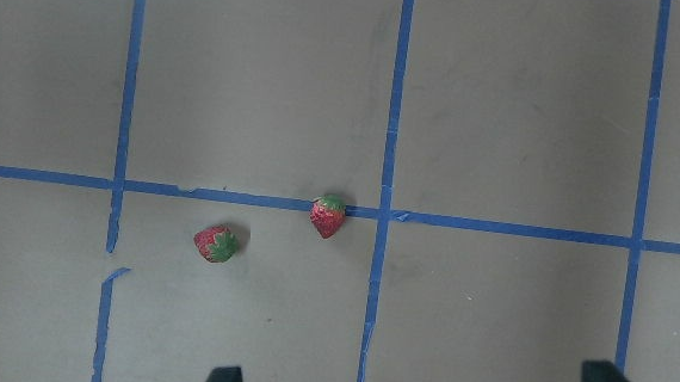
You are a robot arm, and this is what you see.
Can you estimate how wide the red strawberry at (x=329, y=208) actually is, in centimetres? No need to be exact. ~3 cm
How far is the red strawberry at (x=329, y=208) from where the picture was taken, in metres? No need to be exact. ~0.48 m
